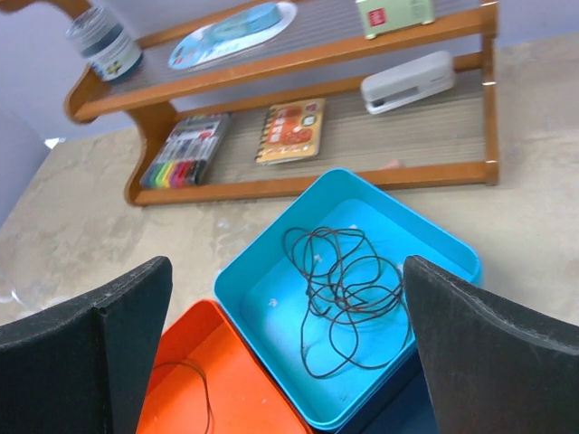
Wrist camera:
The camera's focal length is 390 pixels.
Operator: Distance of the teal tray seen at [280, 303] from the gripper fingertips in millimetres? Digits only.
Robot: 273
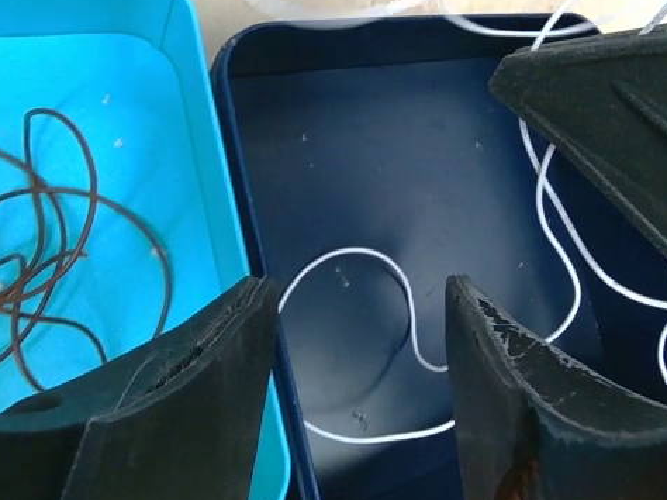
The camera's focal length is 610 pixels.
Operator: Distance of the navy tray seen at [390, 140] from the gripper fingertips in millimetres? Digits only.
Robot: 147
